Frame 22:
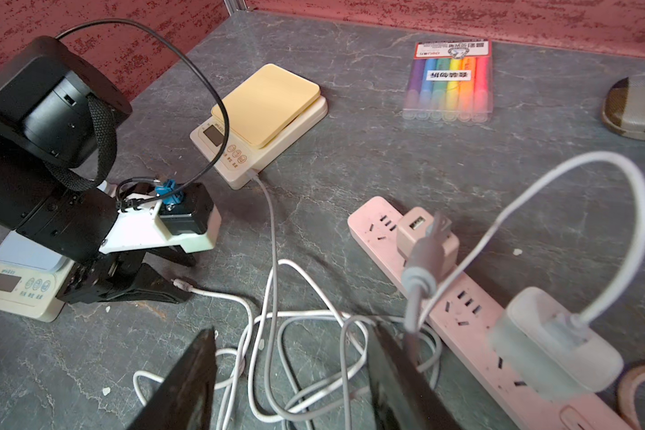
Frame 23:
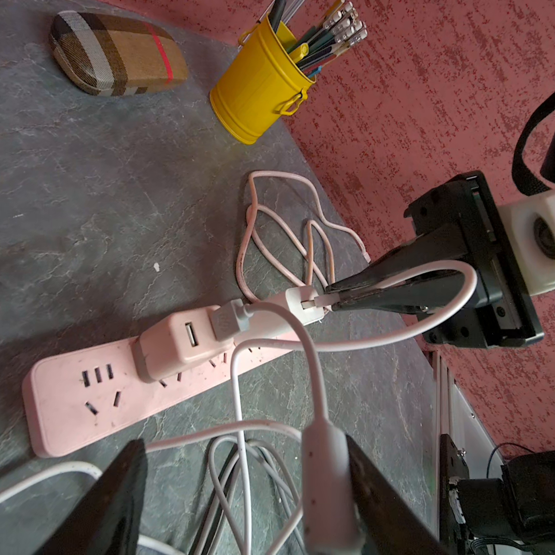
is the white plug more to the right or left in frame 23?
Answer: left
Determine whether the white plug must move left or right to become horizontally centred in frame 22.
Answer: left
